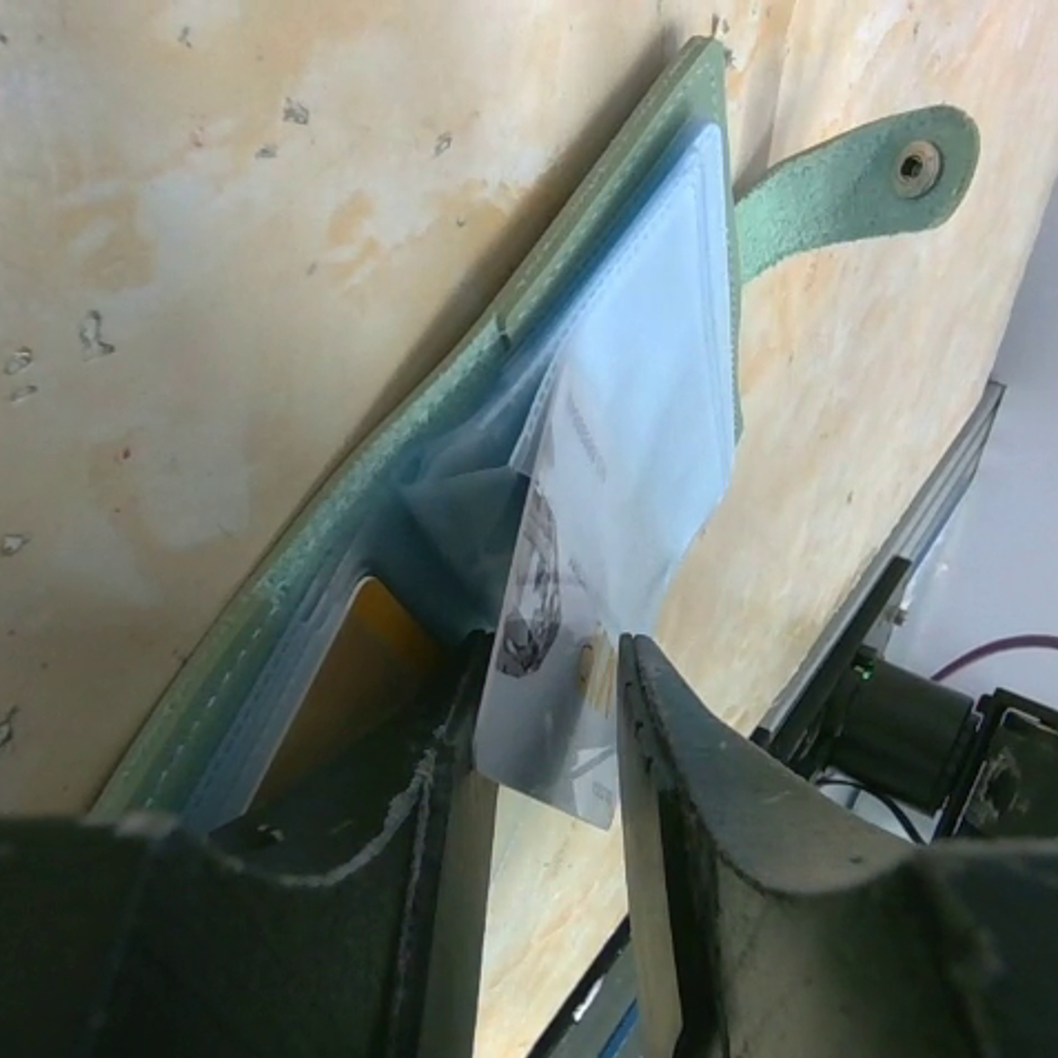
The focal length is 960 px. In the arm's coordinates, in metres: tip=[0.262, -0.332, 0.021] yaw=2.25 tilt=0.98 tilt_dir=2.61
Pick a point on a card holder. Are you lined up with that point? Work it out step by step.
Card holder: at (628, 378)
Spot straight below the gripper: (552, 656)
Gap right in the image ≈ 0.023 m
Gap up in the image ≈ 0.038 m
Image right, in the arm's axes = (cos(yaw), sin(yaw)) = (cos(2.25), sin(2.25)) = (-0.628, 0.778)
Image up, in the arm's axes = (-sin(yaw), cos(yaw)) = (-0.778, -0.628)
Move = gap right × image right + gap up × image up = 0.023 × (-0.628, 0.778) + 0.038 × (-0.778, -0.628) = (-0.044, -0.006) m
Goal = tip + move = (0.262, -0.332) + (-0.044, -0.006) = (0.218, -0.338) m
Distance to move = √((-0.044)² + (-0.006)²) = 0.044 m
Lined up (within 0.02 m)? 0.044 ≥ 0.02, so no
